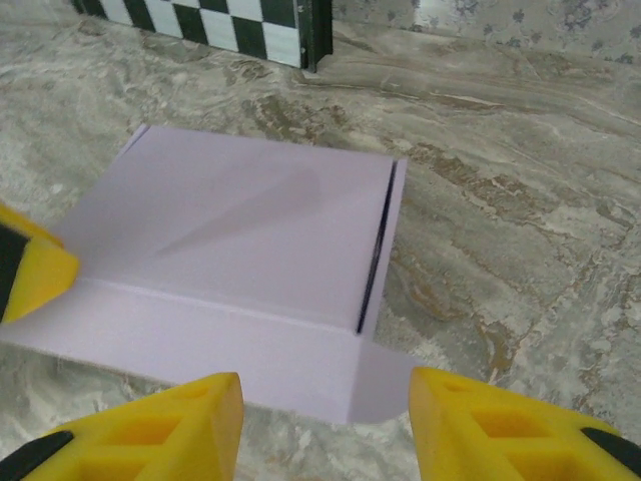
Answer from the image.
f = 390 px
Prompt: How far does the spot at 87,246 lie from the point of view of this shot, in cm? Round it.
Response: Close to 21 cm.

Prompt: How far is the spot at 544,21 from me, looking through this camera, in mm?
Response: Roughly 424 mm.

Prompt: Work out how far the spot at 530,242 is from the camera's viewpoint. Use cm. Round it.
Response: Its depth is about 27 cm.

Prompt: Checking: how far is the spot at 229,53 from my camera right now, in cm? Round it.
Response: I'd estimate 44 cm.

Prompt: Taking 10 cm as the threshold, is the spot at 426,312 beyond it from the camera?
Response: yep

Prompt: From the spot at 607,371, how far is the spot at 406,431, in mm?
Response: That's roughly 121 mm.

